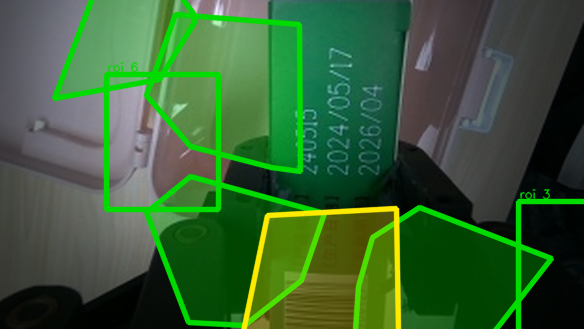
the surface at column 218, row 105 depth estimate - 33.8 cm.
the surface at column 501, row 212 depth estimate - 35.8 cm.
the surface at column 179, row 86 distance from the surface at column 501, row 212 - 29.3 cm.
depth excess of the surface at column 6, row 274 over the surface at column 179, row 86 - 10.4 cm.
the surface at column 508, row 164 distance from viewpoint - 34.7 cm.
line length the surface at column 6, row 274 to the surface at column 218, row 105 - 27.3 cm.
